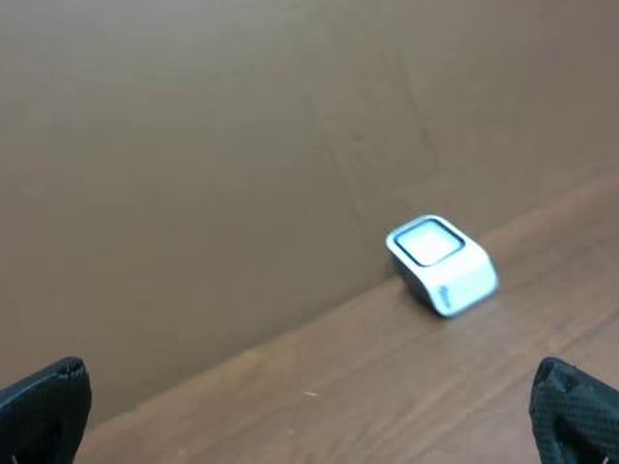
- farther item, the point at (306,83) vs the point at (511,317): The point at (306,83).
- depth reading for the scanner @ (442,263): 0.53 m.
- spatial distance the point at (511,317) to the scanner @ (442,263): 0.10 m.
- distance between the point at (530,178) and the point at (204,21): 0.55 m.
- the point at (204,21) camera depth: 0.55 m.
